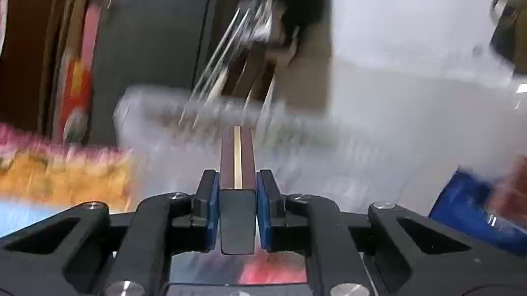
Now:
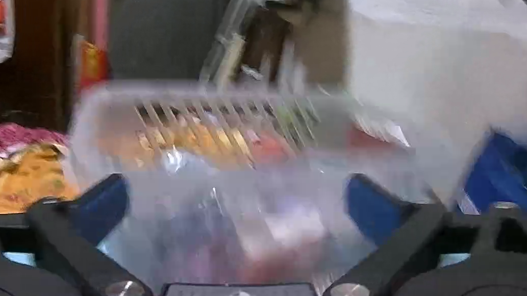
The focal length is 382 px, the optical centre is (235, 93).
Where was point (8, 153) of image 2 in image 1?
out of view
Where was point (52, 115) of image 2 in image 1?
[33, 129]
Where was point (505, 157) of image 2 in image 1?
[467, 192]
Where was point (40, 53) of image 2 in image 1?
[27, 64]
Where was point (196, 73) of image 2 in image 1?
hidden
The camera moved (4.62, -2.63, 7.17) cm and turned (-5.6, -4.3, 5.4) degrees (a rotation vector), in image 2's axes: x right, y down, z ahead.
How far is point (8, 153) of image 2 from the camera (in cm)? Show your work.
Match in image 1: out of view, so can't triangulate
Depth ~ 95.4 cm
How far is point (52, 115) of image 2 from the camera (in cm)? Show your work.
Match in image 1: (33, 129)
Lens distortion: too large to triangulate
Depth ~ 215.8 cm
